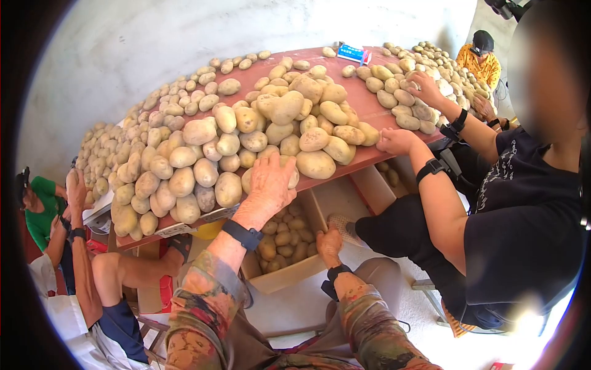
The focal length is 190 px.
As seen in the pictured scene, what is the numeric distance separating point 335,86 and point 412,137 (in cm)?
23.1

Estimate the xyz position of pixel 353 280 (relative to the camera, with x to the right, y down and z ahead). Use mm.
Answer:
(107, 220, 367)

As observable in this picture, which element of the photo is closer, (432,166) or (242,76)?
(432,166)

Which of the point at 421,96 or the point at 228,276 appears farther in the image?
the point at 421,96

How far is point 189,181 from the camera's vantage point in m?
0.322

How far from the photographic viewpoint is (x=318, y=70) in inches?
21.84

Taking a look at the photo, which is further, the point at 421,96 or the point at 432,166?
the point at 421,96

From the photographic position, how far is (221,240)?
0.877 feet

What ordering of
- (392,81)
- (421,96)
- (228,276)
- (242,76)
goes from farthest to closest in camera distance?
(242,76) > (392,81) > (421,96) > (228,276)

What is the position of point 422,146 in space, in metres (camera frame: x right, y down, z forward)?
(0.263, -0.078, 0.363)

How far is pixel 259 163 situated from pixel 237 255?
0.191 meters

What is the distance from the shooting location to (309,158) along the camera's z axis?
1.347ft

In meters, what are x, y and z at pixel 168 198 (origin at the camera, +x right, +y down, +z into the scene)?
(-0.290, 0.037, 0.324)

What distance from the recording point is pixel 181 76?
69.1cm

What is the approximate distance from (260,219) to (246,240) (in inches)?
1.70

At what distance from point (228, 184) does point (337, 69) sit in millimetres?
689

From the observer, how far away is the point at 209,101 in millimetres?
549

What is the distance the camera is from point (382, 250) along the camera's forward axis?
18.78 inches

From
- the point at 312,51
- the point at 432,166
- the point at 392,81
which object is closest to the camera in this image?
the point at 432,166

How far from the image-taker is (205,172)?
0.331 meters

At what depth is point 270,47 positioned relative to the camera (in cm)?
77.6

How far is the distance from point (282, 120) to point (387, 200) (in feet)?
1.528

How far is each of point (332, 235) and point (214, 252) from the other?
332 millimetres
